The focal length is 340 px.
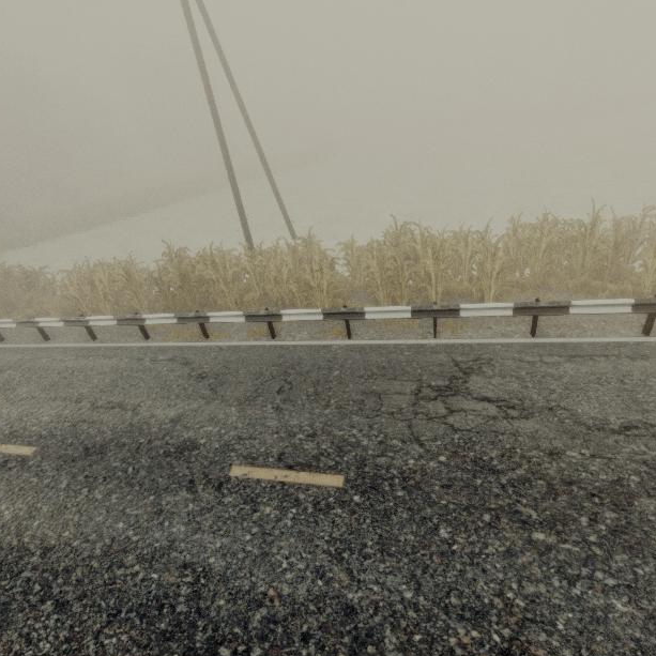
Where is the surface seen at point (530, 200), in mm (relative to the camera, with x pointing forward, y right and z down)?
(18322, 10973, -6919)

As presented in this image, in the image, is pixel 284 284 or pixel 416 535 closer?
pixel 416 535

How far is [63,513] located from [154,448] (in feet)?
4.58

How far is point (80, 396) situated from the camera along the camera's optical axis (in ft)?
25.3

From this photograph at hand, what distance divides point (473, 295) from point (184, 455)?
7776 millimetres

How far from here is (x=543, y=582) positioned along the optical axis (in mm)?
3485

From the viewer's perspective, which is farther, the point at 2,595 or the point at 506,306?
the point at 506,306

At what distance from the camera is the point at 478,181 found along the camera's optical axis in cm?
2451

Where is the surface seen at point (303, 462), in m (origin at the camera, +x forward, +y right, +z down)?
(5.20, -0.37, 2.03)

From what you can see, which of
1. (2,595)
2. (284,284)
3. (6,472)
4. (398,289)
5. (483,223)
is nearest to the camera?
(2,595)

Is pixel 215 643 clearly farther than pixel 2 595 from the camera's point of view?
No

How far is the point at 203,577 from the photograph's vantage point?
4088mm

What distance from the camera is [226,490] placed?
5.02 m

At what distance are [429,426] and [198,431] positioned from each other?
3985 millimetres

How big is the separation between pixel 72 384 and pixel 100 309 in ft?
15.0

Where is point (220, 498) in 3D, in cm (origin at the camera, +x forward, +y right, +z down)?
(493, -152, 242)

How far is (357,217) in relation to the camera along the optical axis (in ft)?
68.7

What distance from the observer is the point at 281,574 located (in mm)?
3974

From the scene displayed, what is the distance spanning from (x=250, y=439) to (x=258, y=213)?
946 inches

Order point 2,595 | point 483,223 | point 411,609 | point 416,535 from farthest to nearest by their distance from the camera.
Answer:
point 483,223, point 2,595, point 416,535, point 411,609

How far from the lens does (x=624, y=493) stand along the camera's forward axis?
4054 mm
